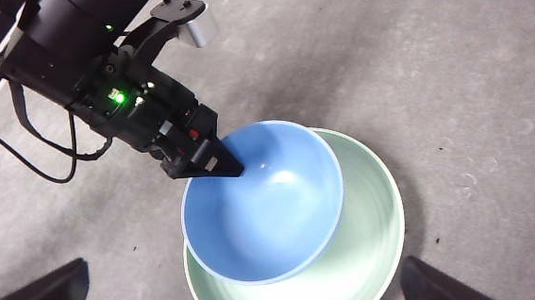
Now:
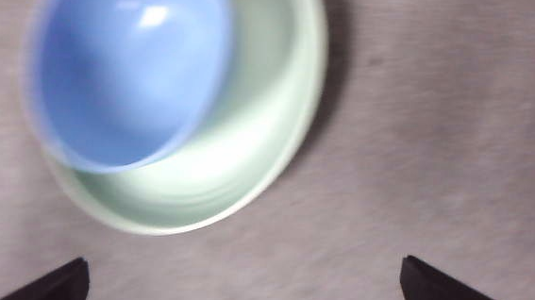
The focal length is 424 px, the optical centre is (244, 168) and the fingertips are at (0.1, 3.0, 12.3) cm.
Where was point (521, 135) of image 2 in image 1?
out of view
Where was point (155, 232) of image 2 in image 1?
out of view
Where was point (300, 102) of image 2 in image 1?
[389, 264]
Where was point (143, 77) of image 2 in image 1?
[266, 221]
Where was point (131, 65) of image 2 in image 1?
[258, 210]
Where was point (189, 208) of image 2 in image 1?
out of view
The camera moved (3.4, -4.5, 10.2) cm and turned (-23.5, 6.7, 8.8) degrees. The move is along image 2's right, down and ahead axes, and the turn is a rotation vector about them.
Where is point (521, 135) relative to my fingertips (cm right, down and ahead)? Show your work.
Match in image 1: out of view, so can't triangulate
Estimated depth ≈ 21.5 cm
Right of the camera = (x - centre x) * depth / focal length = (521 - 244) * 21.5 / 424 = 14.0 cm
Down from the camera = (y - centre y) * depth / focal length = (135 - 168) * 21.5 / 424 = -1.7 cm
Offset = (right, down, depth) - fingertips = (14.0, -1.7, 21.5) - (0.1, 3.0, 12.3) = (13.9, -4.7, 9.2) cm
Between the fingers? no
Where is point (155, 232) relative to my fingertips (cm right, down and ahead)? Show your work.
Match in image 1: out of view, so can't triangulate
Estimated depth ≈ 26.5 cm
Right of the camera = (x - centre x) * depth / focal length = (155 - 244) * 26.5 / 424 = -5.6 cm
Down from the camera = (y - centre y) * depth / focal length = (232 - 168) * 26.5 / 424 = 4.0 cm
Offset = (right, down, depth) - fingertips = (-5.6, 4.0, 26.5) - (0.1, 3.0, 12.3) = (-5.7, 1.0, 14.2) cm
Between the fingers? no
